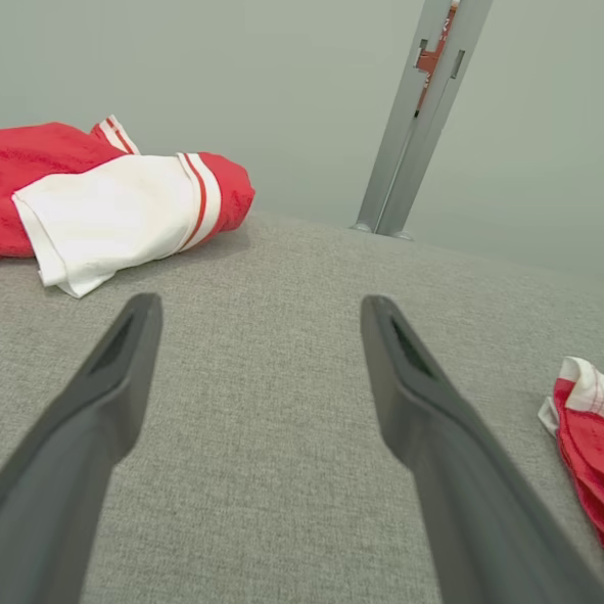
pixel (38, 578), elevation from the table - 12.3cm
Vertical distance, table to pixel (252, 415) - 0.0cm
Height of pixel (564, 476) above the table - 0.0cm
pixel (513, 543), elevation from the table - 13.4cm
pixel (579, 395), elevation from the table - 2.3cm
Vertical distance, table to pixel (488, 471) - 13.3cm
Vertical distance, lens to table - 18.7cm
